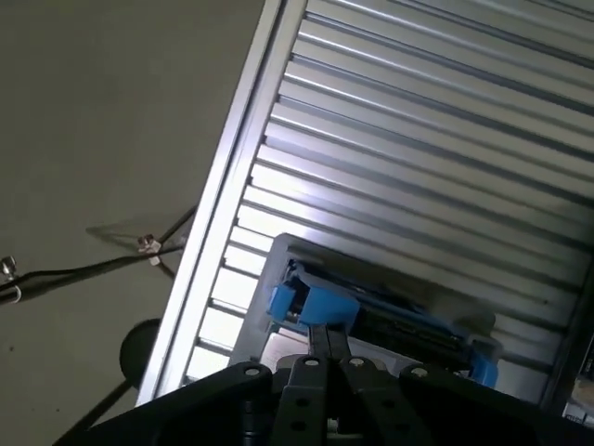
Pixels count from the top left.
> Between point (x=246, y=148) and the disk at (x=371, y=311), which is further from where the shot was taken?
point (x=246, y=148)
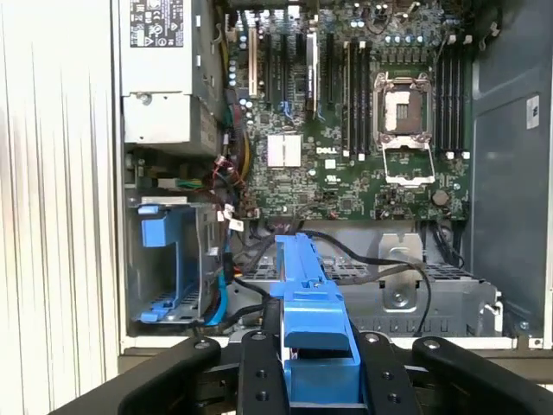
> Between the open computer case at (x=510, y=173) and point (x=478, y=157), which is further from where the shot was taken?
point (x=478, y=157)
